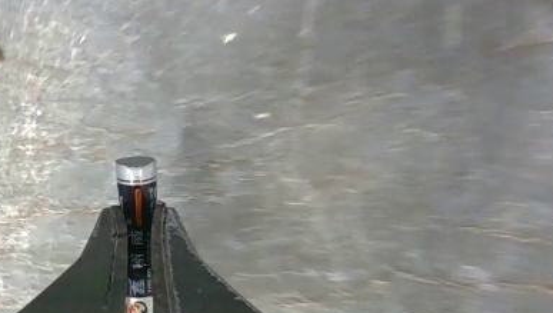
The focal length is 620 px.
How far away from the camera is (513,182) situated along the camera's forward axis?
207 mm

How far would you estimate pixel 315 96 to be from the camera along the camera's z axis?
195mm

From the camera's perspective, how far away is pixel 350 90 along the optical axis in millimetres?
196

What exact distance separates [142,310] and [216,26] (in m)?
0.092

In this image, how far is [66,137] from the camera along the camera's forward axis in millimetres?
188

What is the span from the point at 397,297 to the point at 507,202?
45 mm

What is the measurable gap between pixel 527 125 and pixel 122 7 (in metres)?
0.128

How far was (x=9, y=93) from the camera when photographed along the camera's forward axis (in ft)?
0.600

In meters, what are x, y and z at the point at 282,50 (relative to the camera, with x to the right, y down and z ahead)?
(0.001, -0.032, 0.191)

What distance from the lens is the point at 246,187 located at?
19.8 cm

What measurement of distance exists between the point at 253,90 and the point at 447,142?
0.201 feet

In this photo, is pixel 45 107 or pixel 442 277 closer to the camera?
pixel 45 107

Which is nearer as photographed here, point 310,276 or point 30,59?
point 30,59

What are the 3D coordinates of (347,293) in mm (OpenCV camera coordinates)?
(22, 44, 208)

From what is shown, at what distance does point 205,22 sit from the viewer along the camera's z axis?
7.36 inches

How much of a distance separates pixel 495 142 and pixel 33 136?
0.468 ft

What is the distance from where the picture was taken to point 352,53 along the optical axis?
0.194 metres

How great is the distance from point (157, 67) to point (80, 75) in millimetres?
24

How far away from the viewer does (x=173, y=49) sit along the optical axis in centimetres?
18.7

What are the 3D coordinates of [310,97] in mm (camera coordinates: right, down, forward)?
(10, -18, 195)
